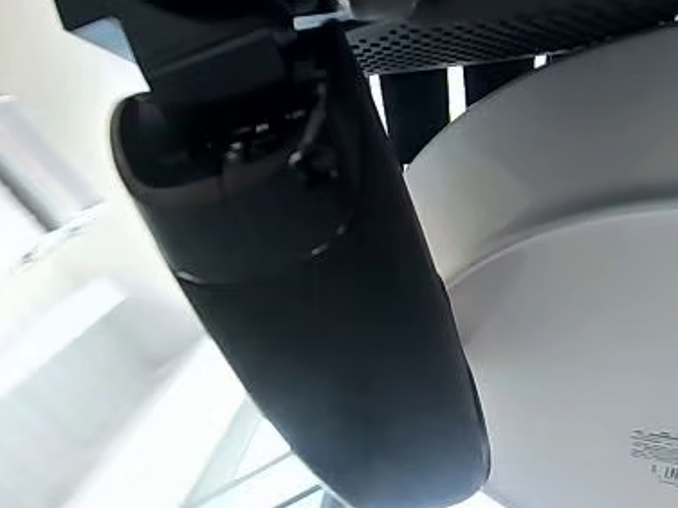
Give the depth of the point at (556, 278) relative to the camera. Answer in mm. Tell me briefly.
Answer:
Looking through the camera, the point at (556, 278) is about 105 millimetres away.
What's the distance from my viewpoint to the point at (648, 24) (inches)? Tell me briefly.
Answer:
Relative to the camera, the point at (648, 24) sits at a depth of 3.3 inches.
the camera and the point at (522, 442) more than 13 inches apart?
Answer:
no
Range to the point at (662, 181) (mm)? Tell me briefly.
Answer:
The z-distance from the camera to the point at (662, 181) is 89 millimetres.
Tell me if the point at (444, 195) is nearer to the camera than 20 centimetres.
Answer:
yes
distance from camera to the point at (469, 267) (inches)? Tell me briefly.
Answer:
Seen from the camera, the point at (469, 267) lies at a depth of 4.3 inches.
